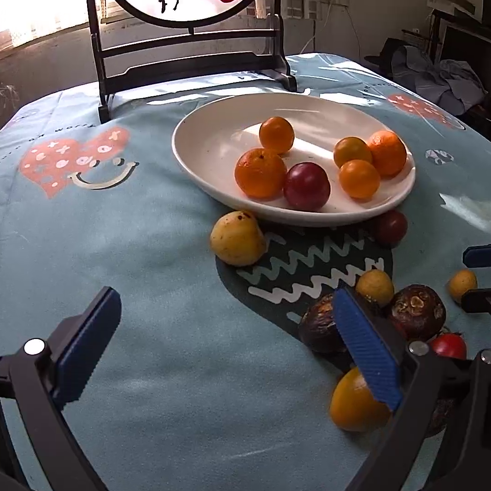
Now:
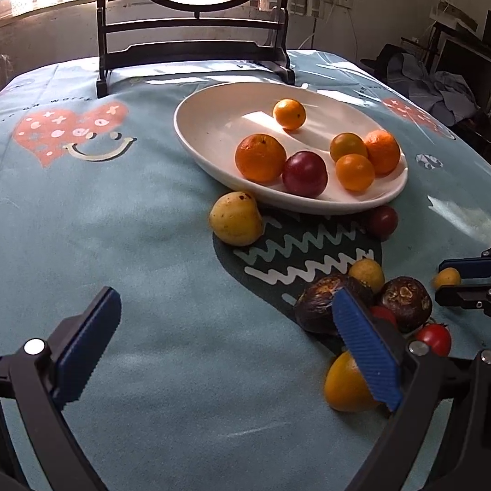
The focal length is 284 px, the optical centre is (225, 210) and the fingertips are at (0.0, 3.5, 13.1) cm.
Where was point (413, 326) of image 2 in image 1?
[426, 337]
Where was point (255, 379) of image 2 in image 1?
[259, 401]
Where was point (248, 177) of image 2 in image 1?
[248, 194]
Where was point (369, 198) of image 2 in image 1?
[375, 205]
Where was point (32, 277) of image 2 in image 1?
[41, 307]
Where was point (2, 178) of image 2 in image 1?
[10, 211]
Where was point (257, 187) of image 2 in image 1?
[255, 205]
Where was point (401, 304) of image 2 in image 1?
[412, 315]
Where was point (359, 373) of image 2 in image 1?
[366, 388]
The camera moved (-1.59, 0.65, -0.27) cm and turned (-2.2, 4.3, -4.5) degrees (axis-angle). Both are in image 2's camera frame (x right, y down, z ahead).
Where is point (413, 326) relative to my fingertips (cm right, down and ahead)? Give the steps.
Same point in image 1: (426, 337)
Lens distortion: noticeable, but triangulation still works here
With the camera's turn undone = (426, 337) rotated by (2.2, -4.3, 4.5) degrees = (383, 332)
Shift in x = 383 − 413 = -30 px
Pixels from centre = 383 − 225 = 158 px
Depth = (focal length × move right − pixels from centre × move ahead) ÷ shift = (284 × (-1.59) − 158 × (-0.27)) ÷ (-30) = (-451.56 − (-42.66)) ÷ (-30) = -408.9 ÷ (-30) = 13.6 cm
Right of the camera ≈ 11.6 cm
Down from the camera ≈ 7.2 cm
From the fingertips = (right, down, depth) − fingertips = (11.6, 7.2, 13.6) − (0.0, 3.5, 13.1) = (11.6, 3.7, 0.5) cm
Between the fingers? no
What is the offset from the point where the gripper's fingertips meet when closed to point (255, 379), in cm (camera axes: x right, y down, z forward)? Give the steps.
Same point in image 1: (259, 401)
Lens distortion: noticeable, but triangulation still works here
With the camera's turn undone = (259, 401) rotated by (2.2, -4.3, 4.5) degrees = (223, 386)
Shift in x = 223 − 255 = -32 px
Pixels from centre = 223 − 225 = -2 px
Depth = (focal length × move right − pixels from centre × move ahead) ÷ shift = (284 × (-1.59) − (-2) × (-0.27)) ÷ (-32) = (-451.56 − 0.54) ÷ (-32) = -452.1 ÷ (-32) = 14.1 cm
Right of the camera ≈ 1.7 cm
Down from the camera ≈ 9.7 cm
From the fingertips = (right, down, depth) − fingertips = (1.7, 9.7, 14.1) − (0.0, 3.5, 13.1) = (1.7, 6.2, 1.0) cm
Between the fingers? no
